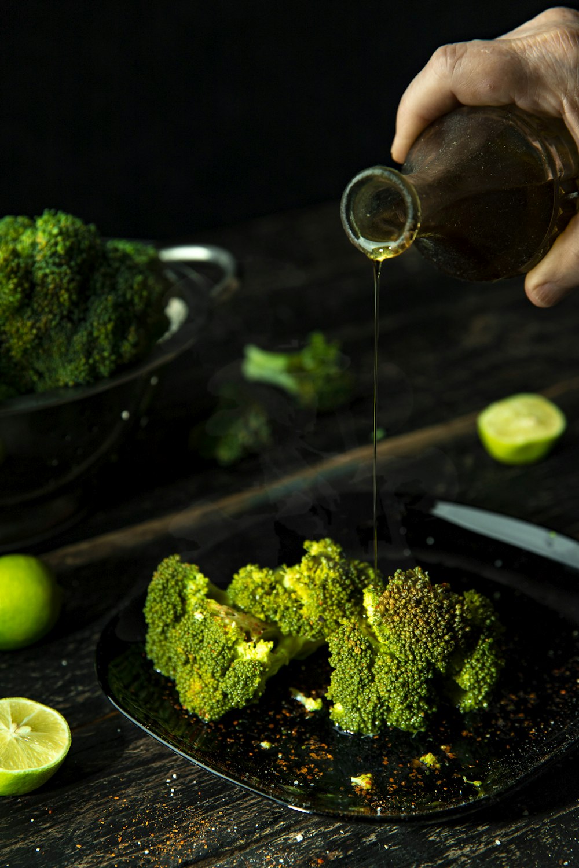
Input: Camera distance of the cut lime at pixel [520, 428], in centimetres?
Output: 72.9 centimetres
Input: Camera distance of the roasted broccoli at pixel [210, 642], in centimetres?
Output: 54.9 centimetres
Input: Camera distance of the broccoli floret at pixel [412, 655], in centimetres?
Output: 52.9 centimetres
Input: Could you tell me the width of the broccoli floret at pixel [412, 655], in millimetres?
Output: 72 millimetres
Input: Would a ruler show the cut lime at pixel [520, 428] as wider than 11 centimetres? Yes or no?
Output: No
